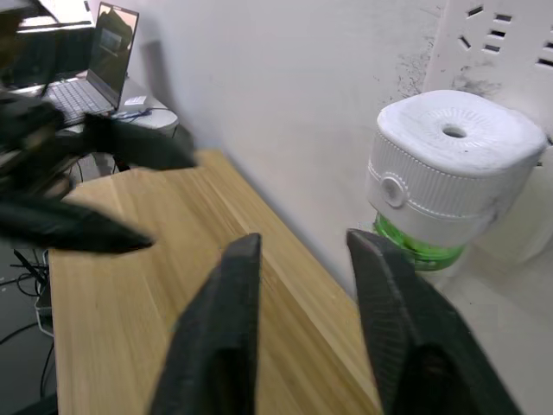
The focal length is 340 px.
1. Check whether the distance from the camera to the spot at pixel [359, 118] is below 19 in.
Yes.
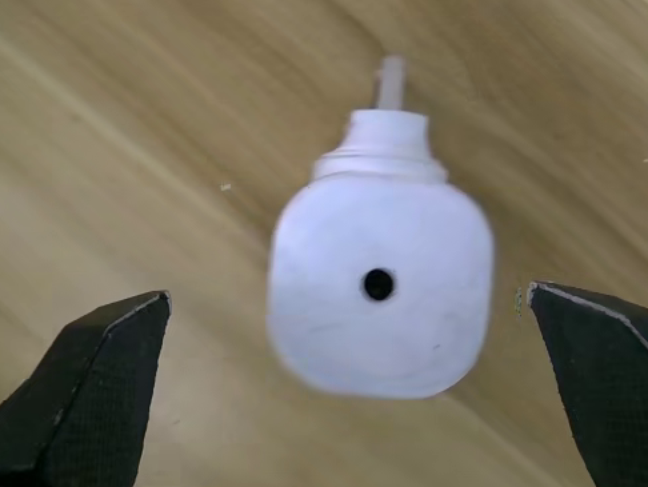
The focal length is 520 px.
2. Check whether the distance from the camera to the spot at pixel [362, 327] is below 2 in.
No.
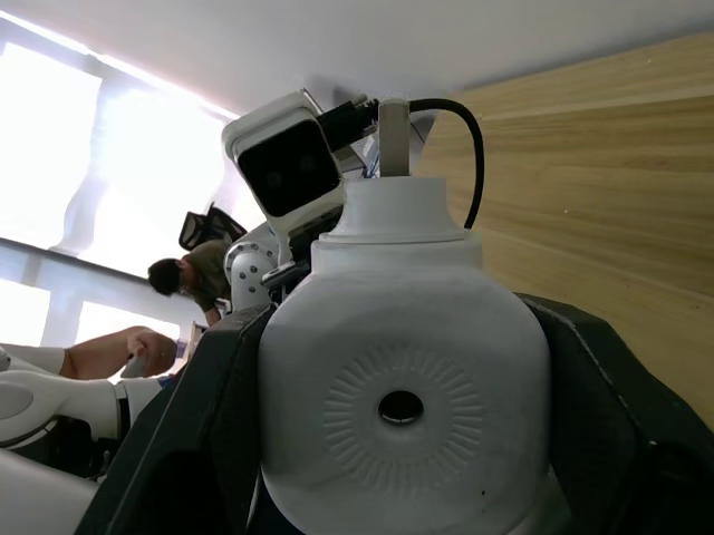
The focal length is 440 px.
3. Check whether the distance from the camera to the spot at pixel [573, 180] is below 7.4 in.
No.
